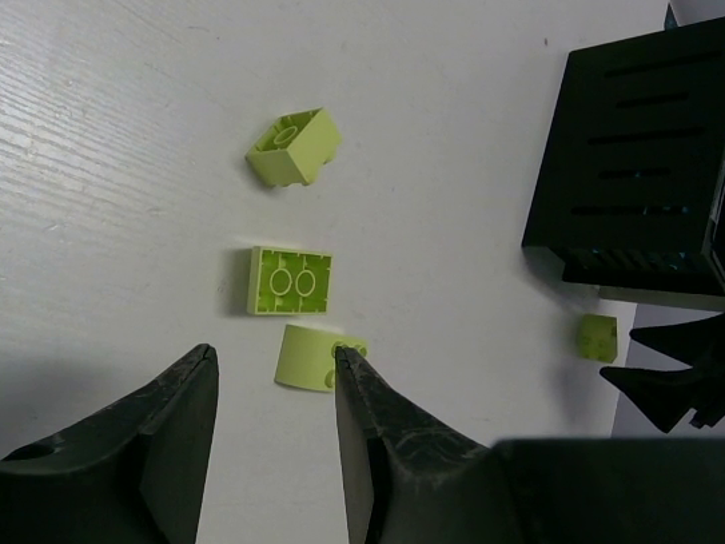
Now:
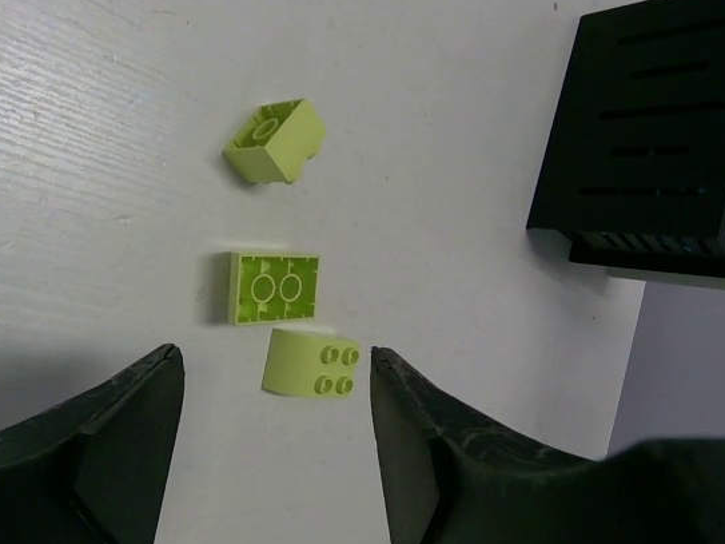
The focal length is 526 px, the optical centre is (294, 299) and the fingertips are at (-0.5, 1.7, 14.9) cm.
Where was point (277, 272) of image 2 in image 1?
[293, 267]
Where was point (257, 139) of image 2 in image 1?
[278, 144]
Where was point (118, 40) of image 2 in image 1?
[157, 51]
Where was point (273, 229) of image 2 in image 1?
[289, 228]
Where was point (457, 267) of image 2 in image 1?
[457, 279]
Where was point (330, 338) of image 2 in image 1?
[340, 336]
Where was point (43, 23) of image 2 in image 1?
[94, 32]
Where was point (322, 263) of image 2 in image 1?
[334, 262]
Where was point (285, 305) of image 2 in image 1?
[299, 299]
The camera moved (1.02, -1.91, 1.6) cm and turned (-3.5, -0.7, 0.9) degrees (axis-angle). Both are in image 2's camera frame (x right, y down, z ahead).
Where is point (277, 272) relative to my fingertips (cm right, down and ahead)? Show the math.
In image 1: (293, 267)
Lens distortion: small
Without the rotation = (293, 267) rotated by (3.5, 0.7, -0.9) degrees = (299, 235)
Disparity in y = 235 - 272 = -37 px
Pixels from centre = 235 - 299 = -64 px
Depth = (focal length × move down - pixels from centre × move ahead) / disparity = (526 × (-1.91) - (-64) × 1.6) / (-37) = (-1004.66 - (-102.4)) / (-37) = -902.26 / (-37) = 24.4 cm
Right of the camera = (x - centre x) × depth / focal length = (277 - 294) × 24.4 / 526 = -0.8 cm
Down from the camera = (y - centre y) × depth / focal length = (272 - 299) × 24.4 / 526 = -1.3 cm
Offset = (right, down, depth) - fingertips = (-0.8, -1.3, 24.4) - (-0.5, 1.7, 14.9) = (-0.3, -3.0, 9.5) cm
Between the fingers? no
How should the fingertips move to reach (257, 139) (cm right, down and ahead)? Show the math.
In image 1: (278, 144)
Lens distortion: small
Without the rotation = (278, 144) rotated by (3.5, 0.7, -0.9) degrees = (281, 109)
Disparity in y = 109 - 139 = -30 px
Pixels from centre = 109 - 299 = -190 px
Depth = (focal length × move down - pixels from centre × move ahead) / disparity = (526 × (-1.91) - (-190) × 1.6) / (-30) = (-1004.66 - (-304)) / (-30) = -700.66 / (-30) = 23.4 cm
Right of the camera = (x - centre x) × depth / focal length = (257 - 294) × 23.4 / 526 = -1.6 cm
Down from the camera = (y - centre y) × depth / focal length = (139 - 299) × 23.4 / 526 = -7.1 cm
Offset = (right, down, depth) - fingertips = (-1.6, -7.1, 23.4) - (-0.5, 1.7, 14.9) = (-1.1, -8.8, 8.5) cm
Between the fingers? no
